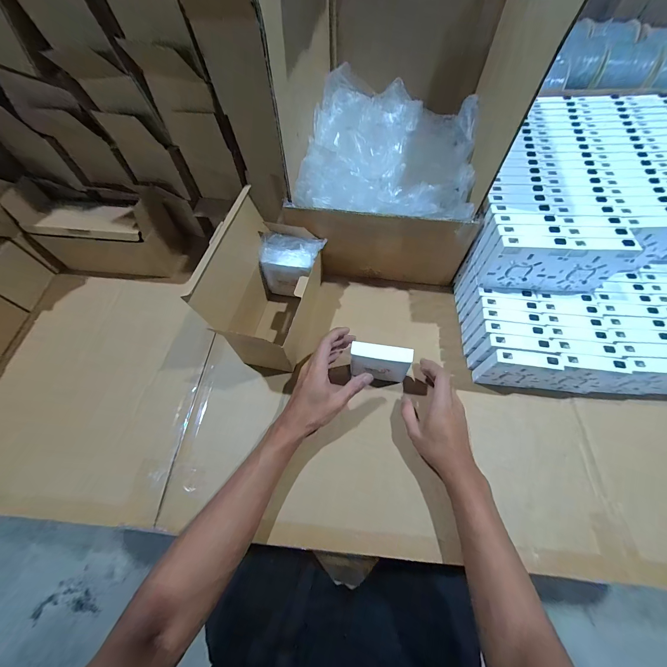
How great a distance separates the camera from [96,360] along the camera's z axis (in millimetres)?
521

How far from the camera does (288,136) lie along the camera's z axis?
39.6 cm

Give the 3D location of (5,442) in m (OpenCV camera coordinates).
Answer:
(-0.510, 0.170, 0.445)

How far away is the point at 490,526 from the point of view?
32.2 centimetres

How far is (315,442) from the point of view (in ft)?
1.392

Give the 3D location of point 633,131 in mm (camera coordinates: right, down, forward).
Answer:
(503, -339, 480)

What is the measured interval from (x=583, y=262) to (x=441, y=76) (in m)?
0.408

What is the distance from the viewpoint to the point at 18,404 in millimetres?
460

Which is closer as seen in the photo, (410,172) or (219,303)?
(219,303)

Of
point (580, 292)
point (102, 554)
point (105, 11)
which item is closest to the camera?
point (105, 11)

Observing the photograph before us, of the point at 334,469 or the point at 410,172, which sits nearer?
the point at 334,469

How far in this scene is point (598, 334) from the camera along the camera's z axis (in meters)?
0.404

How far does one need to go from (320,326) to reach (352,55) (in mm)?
479

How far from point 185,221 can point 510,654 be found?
2.501ft

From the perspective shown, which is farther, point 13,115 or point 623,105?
point 623,105

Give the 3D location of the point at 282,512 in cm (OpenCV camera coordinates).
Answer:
(-6.8, 23.8, 38.2)

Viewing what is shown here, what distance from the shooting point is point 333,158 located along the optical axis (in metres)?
0.431

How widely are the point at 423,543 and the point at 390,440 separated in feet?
0.416

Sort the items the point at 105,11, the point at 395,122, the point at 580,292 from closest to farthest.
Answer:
the point at 105,11 → the point at 580,292 → the point at 395,122

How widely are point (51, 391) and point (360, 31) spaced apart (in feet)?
2.599

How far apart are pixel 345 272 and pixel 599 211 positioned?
0.381 m

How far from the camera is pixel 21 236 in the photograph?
506 millimetres

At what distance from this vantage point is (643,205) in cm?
40.4
